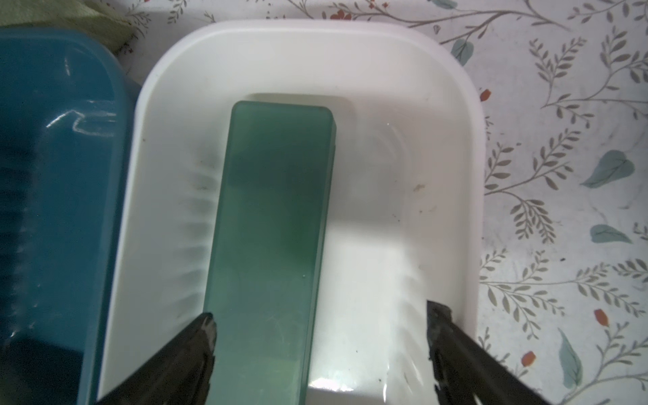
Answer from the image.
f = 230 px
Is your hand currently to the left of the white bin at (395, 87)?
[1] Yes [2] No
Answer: 1
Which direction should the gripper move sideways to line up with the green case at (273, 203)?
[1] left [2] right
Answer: 1
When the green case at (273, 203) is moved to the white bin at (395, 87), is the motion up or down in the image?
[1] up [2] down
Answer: 1
